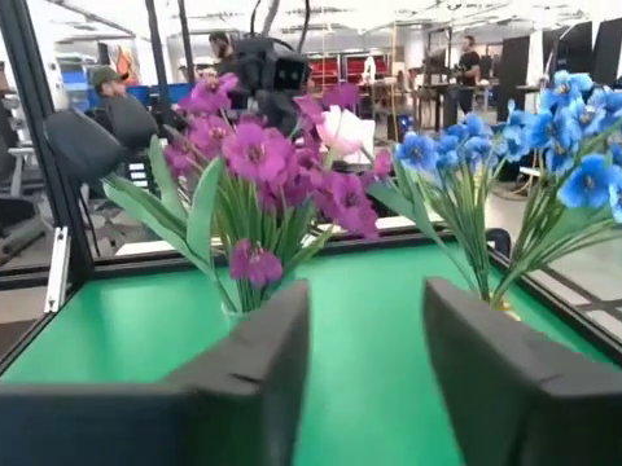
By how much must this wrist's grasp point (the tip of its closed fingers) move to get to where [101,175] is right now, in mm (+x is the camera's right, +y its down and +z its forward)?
(-141, -53, 150)

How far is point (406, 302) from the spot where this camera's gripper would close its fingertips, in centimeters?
52.9

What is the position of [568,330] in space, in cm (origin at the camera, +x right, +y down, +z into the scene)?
(32.5, 12.3, 51.8)

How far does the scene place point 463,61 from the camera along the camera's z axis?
4864mm

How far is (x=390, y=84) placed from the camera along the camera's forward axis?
195.61 inches

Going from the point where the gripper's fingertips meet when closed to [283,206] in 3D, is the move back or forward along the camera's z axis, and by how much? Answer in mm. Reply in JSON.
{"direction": "forward", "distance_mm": 179}

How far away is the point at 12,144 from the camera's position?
3461 mm

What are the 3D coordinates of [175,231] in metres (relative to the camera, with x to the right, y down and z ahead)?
(-0.096, -0.002, 0.301)

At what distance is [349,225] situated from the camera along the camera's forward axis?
26.6 centimetres

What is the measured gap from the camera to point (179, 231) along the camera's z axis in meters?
0.303

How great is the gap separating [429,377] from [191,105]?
1.222ft

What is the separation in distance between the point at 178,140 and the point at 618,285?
2.573m

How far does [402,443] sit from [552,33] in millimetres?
4278

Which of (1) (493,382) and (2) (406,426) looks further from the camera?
(2) (406,426)

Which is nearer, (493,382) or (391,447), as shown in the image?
(493,382)

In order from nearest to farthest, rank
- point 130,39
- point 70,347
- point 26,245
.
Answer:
point 70,347 → point 26,245 → point 130,39

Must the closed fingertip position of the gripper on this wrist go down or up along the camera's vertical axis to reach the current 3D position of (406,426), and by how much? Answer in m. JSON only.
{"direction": "down", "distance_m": 0.168}

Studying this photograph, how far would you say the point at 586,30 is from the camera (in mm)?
3360

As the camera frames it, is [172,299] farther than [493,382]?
Yes

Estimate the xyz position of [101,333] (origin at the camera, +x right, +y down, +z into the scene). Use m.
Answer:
(-0.294, 0.141, 0.597)

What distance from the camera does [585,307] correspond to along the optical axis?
79.07 inches

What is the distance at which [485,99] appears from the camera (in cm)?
490.8

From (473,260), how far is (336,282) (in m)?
0.310

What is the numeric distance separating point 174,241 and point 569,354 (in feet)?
0.929

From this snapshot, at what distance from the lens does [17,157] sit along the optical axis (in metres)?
3.235

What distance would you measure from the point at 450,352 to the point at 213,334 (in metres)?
0.528

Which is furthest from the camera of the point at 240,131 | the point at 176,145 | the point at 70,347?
the point at 70,347
